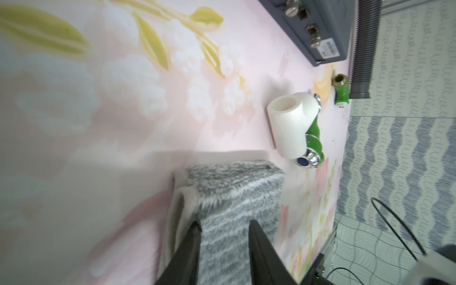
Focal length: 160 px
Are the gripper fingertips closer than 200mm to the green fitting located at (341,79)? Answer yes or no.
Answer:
No.
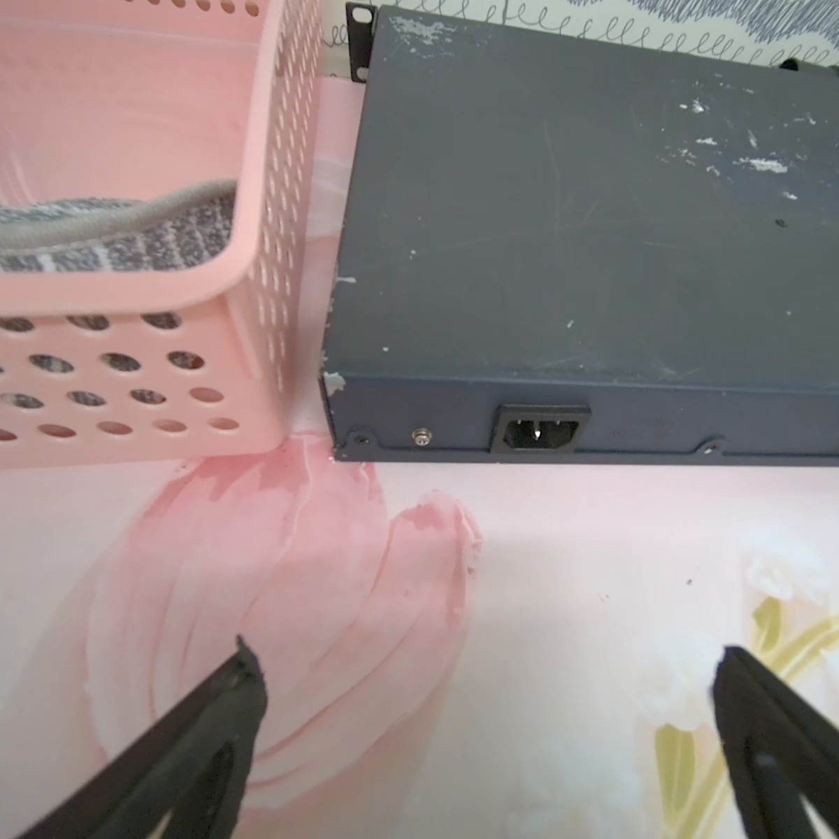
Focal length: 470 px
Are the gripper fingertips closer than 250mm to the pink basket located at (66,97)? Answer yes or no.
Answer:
No.
